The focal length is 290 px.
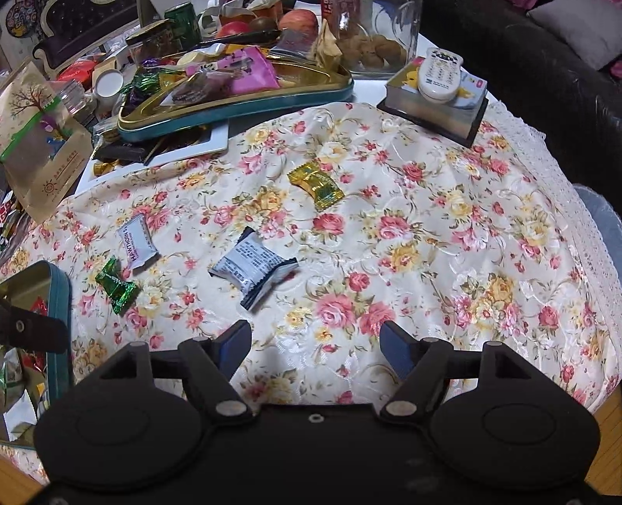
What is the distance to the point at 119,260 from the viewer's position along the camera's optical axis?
9.45 inches

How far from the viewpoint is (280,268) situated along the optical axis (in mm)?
209

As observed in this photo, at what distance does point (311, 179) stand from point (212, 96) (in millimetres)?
148

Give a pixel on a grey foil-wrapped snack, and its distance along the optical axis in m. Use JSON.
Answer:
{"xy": [253, 268], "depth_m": 0.204}

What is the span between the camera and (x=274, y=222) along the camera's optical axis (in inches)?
9.68

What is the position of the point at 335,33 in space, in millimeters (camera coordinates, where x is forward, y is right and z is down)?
(318, 24, -311)

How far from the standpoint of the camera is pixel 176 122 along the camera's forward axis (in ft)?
0.876

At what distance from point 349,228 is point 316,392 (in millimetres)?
132

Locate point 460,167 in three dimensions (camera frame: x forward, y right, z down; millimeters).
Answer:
(265, 147, -91)

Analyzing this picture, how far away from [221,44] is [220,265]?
0.957 ft

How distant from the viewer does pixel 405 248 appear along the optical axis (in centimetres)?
22.6

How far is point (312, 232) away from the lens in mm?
239

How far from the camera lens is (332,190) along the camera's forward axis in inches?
9.74

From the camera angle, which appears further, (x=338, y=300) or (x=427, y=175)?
(x=427, y=175)

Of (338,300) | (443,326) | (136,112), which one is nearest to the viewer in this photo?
(443,326)

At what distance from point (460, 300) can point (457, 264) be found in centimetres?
3.0

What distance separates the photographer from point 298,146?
27.5 centimetres

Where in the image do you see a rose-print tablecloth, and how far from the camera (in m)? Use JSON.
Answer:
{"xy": [408, 218], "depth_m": 0.244}

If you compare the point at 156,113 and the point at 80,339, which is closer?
the point at 80,339
